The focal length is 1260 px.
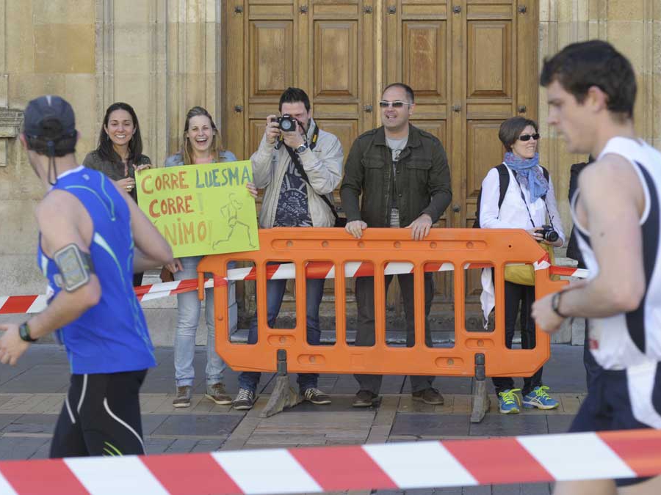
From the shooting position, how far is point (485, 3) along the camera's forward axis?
33.8 ft

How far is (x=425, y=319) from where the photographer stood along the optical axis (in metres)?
7.80

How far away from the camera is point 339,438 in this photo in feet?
23.0

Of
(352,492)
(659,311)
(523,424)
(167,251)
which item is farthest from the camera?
(523,424)

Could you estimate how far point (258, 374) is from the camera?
802cm

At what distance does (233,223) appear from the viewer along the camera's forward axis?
7.79 metres

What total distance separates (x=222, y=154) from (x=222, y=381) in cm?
147

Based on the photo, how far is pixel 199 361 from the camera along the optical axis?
975 cm

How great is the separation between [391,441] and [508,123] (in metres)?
2.15

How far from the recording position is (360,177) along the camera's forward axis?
7.97 meters

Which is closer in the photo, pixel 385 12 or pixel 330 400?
pixel 330 400

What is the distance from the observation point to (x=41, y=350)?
33.5 ft

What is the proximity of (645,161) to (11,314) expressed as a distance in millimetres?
7945

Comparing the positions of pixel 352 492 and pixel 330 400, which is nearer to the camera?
pixel 352 492

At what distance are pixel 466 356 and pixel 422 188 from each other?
1096 millimetres

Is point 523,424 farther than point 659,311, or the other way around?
point 523,424

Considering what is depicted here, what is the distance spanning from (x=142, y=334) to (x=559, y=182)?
6528 mm

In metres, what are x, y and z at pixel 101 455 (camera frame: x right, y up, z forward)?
(-0.72, -0.66, 3.96)

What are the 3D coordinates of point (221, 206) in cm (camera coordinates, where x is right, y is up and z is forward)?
(-68, 26, 785)

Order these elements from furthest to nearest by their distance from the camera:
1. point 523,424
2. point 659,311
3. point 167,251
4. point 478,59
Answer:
point 478,59
point 523,424
point 167,251
point 659,311

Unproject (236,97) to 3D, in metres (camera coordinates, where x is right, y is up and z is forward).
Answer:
(-0.78, 1.24, 10.43)

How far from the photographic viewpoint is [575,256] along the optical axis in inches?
302

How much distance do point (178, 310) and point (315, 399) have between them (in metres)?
1.05
